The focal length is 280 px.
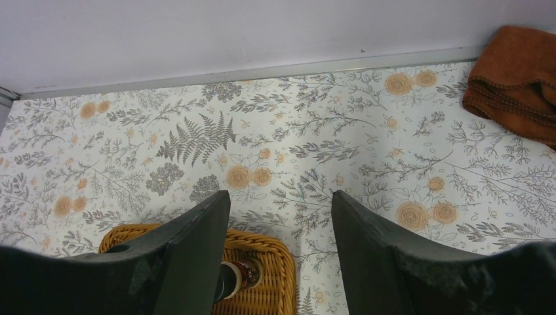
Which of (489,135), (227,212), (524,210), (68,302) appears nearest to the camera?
(68,302)

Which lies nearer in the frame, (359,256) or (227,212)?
(359,256)

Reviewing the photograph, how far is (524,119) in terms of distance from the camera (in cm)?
36.0

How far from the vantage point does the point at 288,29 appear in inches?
17.10

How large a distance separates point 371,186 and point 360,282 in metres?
0.327

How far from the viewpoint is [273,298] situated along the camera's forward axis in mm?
384

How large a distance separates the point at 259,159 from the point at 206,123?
0.129 m

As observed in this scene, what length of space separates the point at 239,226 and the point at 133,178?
230 millimetres

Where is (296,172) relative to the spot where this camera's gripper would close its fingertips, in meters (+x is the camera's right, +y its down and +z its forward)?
(0.024, 0.001, 0.288)

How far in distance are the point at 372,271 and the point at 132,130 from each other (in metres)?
0.571

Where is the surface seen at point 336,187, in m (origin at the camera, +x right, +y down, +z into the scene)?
(0.082, 0.039, 0.416)

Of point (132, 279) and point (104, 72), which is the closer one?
point (132, 279)

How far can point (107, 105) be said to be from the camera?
0.585m

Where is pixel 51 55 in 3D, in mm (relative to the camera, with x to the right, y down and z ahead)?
(-435, -199, 532)

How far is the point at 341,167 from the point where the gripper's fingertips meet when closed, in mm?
288

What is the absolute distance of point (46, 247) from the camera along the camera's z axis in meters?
0.516

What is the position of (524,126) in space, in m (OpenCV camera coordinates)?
(0.313, -0.043, 0.360)

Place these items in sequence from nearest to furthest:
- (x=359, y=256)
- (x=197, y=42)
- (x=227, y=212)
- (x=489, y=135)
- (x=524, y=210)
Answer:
(x=359, y=256) < (x=227, y=212) < (x=524, y=210) < (x=489, y=135) < (x=197, y=42)

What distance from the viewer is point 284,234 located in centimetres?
41.4

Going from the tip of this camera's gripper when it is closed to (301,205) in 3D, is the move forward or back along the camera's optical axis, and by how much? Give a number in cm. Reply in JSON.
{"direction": "forward", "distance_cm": 27.2}

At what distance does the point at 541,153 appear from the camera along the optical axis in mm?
362

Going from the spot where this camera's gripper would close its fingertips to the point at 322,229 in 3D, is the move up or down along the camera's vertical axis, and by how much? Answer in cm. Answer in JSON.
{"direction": "down", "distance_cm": 7.9}

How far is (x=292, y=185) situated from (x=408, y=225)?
171 mm

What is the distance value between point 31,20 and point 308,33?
439 millimetres

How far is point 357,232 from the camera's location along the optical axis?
0.096 m

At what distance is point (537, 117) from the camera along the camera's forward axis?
354mm

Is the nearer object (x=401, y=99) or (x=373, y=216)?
(x=373, y=216)
